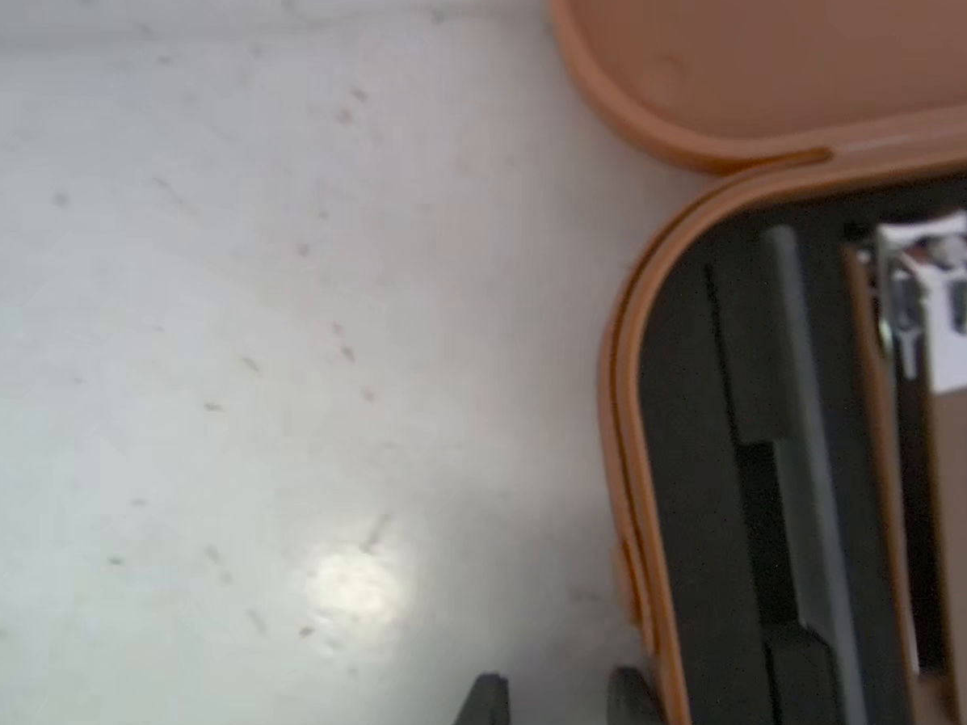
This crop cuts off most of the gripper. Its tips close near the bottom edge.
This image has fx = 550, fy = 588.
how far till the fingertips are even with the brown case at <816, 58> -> 0.041 m
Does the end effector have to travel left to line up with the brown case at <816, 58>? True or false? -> False
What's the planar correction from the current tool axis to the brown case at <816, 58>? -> Right by 0.042 m, up by 0.094 m
